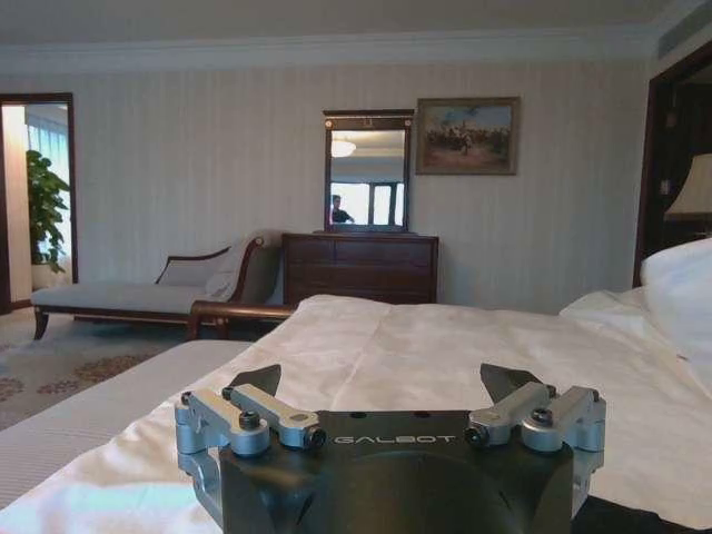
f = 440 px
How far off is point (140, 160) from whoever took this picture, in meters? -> Somewhere near 3.850 m.
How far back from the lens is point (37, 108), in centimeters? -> The depth is 423.1 cm.
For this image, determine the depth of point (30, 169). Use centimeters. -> That's 467.2 cm.
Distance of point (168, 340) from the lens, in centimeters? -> I'd estimate 336.8 cm.
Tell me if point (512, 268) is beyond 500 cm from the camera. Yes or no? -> No
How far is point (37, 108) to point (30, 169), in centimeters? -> 77.1 cm or so.
